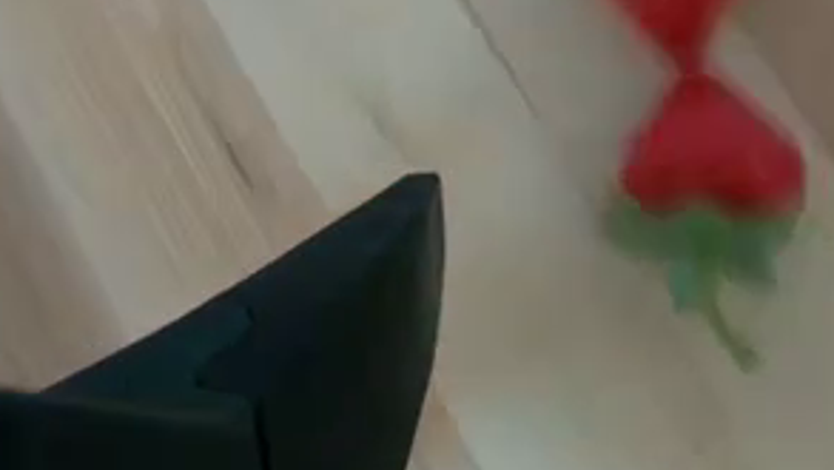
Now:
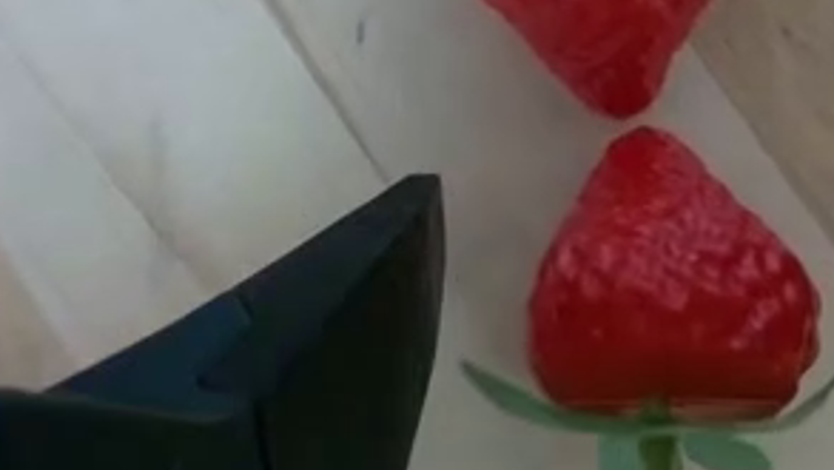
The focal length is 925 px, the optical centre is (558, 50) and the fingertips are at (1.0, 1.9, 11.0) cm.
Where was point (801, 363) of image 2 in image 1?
[791, 198]
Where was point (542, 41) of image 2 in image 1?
[633, 9]
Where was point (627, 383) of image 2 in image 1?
[682, 204]
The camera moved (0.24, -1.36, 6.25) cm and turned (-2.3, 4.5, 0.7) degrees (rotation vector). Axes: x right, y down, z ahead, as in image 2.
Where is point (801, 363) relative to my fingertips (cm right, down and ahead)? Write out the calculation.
In image 1: (791, 198)
Lens distortion: small
Without the rotation = (791, 198) rotated by (2.3, -4.5, -0.7) degrees = (716, 156)
Parallax in y = 156 - 363 = -207 px
Pixels from centre = 156 - 50 = 106 px
Depth = (focal length × move down - pixels from centre × move ahead) / parallax = (925 × (-1.36) - 106 × 6.25) / (-207) = (-1258 - 662.5) / (-207) = -1920.5 / (-207) = 9.3 cm
Right of the camera = (x - centre x) × depth / focal length = (801 - 558) × 9.3 / 925 = 2.4 cm
Down from the camera = (y - centre y) × depth / focal length = (363 - 50) × 9.3 / 925 = 3.1 cm
From the fingertips = (right, down, depth) - fingertips = (2.4, 3.1, 9.3) - (1.0, 1.9, 11.0) = (1.4, 1.2, -1.7) cm
Between the fingers? yes
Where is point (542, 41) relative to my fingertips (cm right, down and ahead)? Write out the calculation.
In image 1: (633, 9)
Lens distortion: small
Without the rotation = (633, 9) rotated by (2.3, -4.5, -0.7) degrees = (560, -29)
Parallax in y = -29 - 41 = -70 px
Pixels from centre = -29 - 50 = -79 px
Depth = (focal length × move down - pixels from centre × move ahead) / parallax = (925 × (-1.36) - (-79) × 6.25) / (-70) = (-1258 - (-493.75)) / (-70) = -764.25 / (-70) = 10.9 cm
Right of the camera = (x - centre x) × depth / focal length = (542 - 558) × 10.9 / 925 = -0.2 cm
Down from the camera = (y - centre y) × depth / focal length = (41 - 50) × 10.9 / 925 = -0.1 cm
From the fingertips = (right, down, depth) - fingertips = (-0.2, -0.1, 10.9) - (1.0, 1.9, 11.0) = (-1.2, -2.0, -0.1) cm
Between the fingers? no
